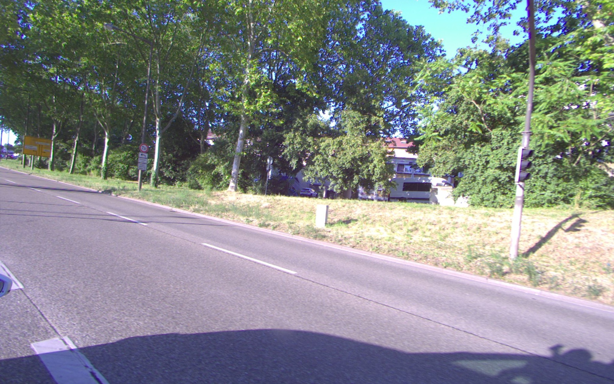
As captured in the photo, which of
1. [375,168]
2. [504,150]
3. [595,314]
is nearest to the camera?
[595,314]

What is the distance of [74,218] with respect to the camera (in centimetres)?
925

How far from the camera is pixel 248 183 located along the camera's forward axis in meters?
32.7

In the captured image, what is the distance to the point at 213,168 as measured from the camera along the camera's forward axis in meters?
33.1

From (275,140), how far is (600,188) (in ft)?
64.9

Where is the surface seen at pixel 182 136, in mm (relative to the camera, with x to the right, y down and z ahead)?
(-15516, -7581, 38985)

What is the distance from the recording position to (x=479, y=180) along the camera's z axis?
17153mm

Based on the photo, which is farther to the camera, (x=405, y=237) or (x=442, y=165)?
(x=442, y=165)

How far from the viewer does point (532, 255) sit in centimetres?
917

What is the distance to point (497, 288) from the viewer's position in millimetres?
6916

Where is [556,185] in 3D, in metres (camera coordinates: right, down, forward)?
(11.43, -0.67, 14.51)

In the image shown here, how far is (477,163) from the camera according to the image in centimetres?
1758

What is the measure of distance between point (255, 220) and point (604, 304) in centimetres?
1050

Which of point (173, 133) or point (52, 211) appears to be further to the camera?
point (173, 133)

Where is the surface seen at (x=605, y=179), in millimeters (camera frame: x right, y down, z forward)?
(12856, -902, 13675)

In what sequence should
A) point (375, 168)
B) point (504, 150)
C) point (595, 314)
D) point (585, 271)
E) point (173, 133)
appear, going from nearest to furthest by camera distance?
point (595, 314), point (585, 271), point (504, 150), point (375, 168), point (173, 133)

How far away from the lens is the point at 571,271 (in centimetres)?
783

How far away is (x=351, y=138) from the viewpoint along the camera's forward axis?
22.7 meters

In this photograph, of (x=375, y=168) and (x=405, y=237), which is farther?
(x=375, y=168)

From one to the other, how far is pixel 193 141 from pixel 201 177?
8.86 m

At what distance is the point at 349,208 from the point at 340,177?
21.8 feet

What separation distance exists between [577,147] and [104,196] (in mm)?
24910

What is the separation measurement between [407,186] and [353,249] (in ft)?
70.1
